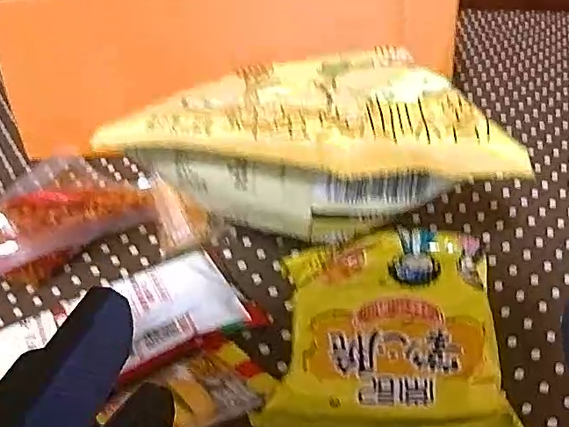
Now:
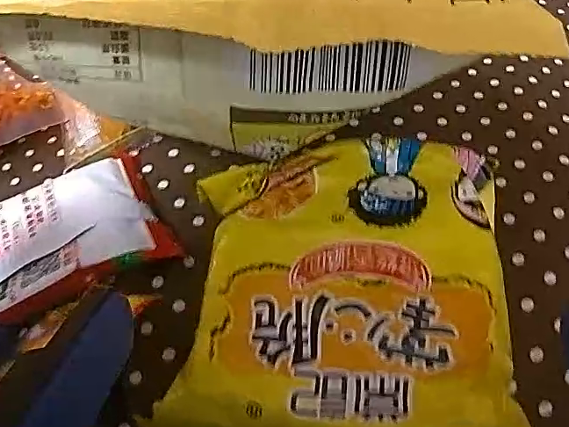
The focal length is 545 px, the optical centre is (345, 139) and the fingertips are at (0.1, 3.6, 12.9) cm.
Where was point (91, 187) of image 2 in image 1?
[192, 274]
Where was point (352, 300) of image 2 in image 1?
[394, 333]
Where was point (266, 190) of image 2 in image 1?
[331, 265]
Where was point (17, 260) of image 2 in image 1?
[138, 328]
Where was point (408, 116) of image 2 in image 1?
[423, 213]
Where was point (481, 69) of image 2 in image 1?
[476, 184]
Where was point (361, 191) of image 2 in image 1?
[396, 265]
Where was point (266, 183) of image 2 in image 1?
[331, 261]
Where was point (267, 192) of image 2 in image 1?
[332, 267]
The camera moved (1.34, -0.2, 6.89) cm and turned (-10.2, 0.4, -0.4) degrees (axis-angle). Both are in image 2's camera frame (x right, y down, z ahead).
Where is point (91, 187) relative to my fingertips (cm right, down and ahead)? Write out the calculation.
Same point in image 1: (192, 274)
Lens distortion: too large to triangulate
Depth ~ 17.0 cm
Right of the camera ~ -8.6 cm
Down from the camera ~ 1.6 cm
Offset = (right, down, depth) - fingertips = (-8.6, 1.6, 17.0) - (0.1, 3.6, 12.9) = (-8.7, -2.0, 4.1) cm
Between the fingers? no
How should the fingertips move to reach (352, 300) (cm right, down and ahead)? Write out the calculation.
Same point in image 1: (394, 333)
Lens distortion: too large to triangulate
Depth ~ 11.7 cm
Right of the camera ~ 0.2 cm
Down from the camera ~ 3.6 cm
Offset = (right, down, depth) - fingertips = (0.2, 3.6, 11.7) - (0.1, 3.6, 12.9) = (0.1, 0.0, -1.2) cm
Between the fingers? yes
